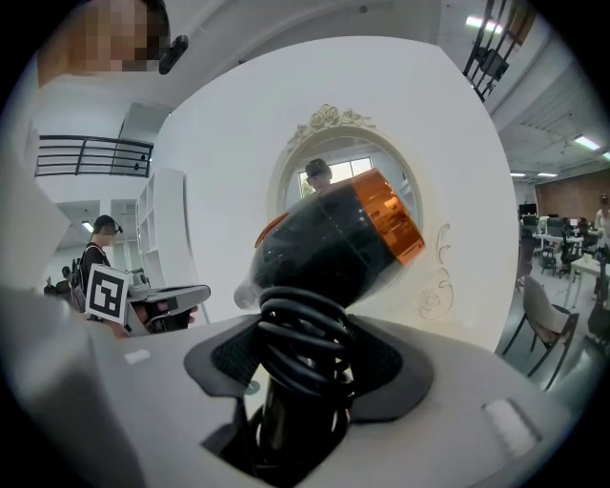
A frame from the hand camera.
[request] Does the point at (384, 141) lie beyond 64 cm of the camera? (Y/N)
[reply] N
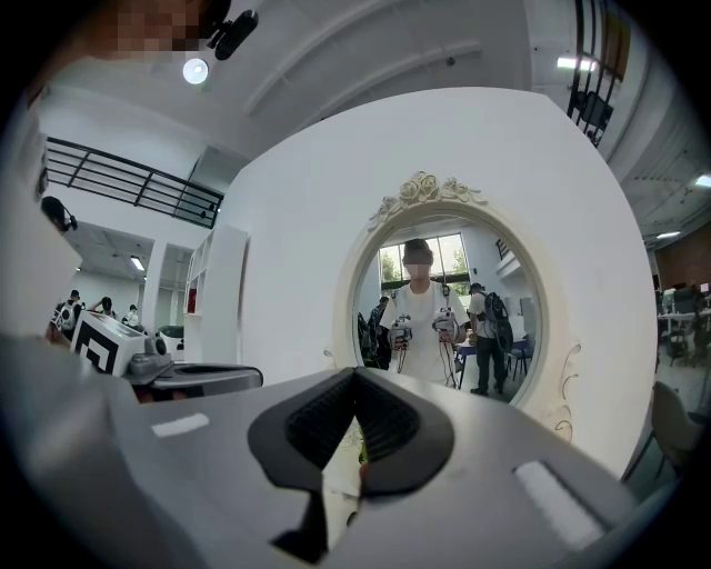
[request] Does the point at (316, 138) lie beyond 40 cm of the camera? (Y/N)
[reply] Y
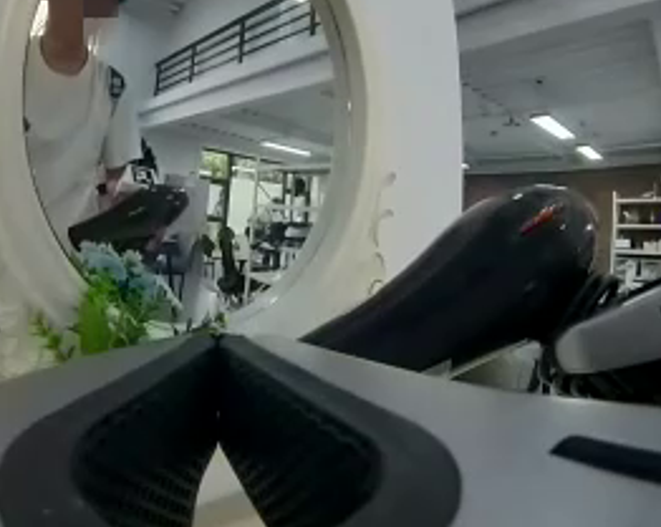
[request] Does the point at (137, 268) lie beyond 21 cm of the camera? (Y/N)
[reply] Y
